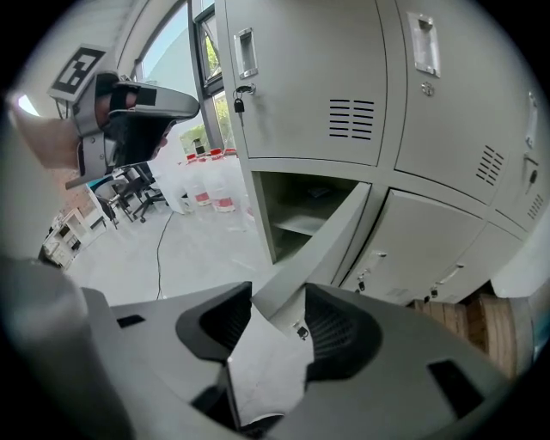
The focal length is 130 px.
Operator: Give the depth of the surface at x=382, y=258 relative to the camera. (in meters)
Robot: The camera sees the surface at x=382, y=258 at a depth of 0.256 meters.
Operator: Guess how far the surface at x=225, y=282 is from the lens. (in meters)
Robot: The distance from the camera to the surface at x=225, y=282 is 0.598 meters.
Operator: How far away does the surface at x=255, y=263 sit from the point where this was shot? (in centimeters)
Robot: Seen from the camera, the surface at x=255, y=263 lies at a depth of 66.0 centimeters.
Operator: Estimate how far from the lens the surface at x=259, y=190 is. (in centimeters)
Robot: In camera coordinates, the surface at x=259, y=190 has a depth of 34.8 centimeters.
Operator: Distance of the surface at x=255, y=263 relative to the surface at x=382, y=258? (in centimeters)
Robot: The vector from the surface at x=382, y=258 to the surface at x=255, y=263 has a length of 56.3 centimeters.
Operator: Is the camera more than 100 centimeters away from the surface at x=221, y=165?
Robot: No.
